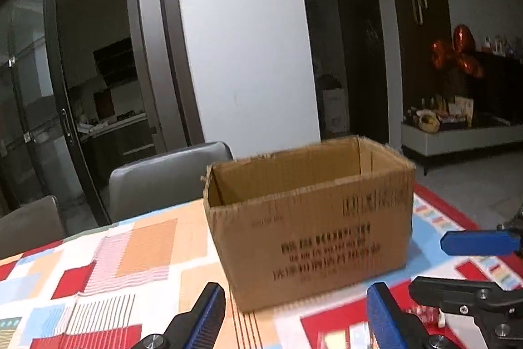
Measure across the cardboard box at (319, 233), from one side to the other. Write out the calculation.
Actual size ≈ 20.3 cm
Edge pixels: (301, 147), (331, 290)
Size in the image = √((331 - 301)² + (290 - 147)²) = 146 px
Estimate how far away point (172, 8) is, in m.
0.93
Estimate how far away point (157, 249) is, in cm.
47.9
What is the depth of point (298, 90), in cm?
129.7
